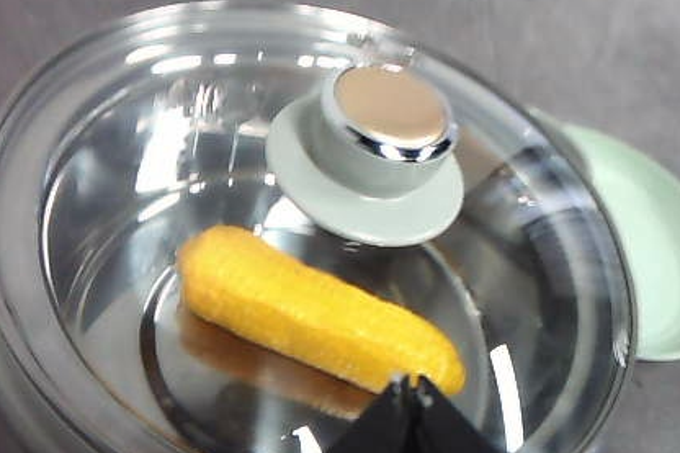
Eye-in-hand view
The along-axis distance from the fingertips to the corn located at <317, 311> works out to 15.5 cm.
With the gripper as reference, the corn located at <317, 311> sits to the left.
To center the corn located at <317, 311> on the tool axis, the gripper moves 3.7 cm left and 5.5 cm down.
